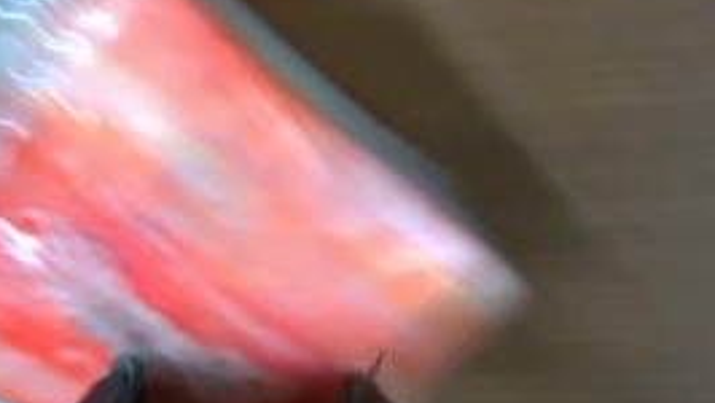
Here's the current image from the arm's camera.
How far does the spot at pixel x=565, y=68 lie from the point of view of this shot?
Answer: The camera is 4.3 inches from the spot at pixel x=565, y=68.
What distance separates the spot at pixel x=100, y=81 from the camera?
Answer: Close to 3.2 inches.
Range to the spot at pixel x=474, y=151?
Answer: Approximately 4.4 inches.
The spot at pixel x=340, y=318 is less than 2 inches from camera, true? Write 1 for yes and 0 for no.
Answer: 0
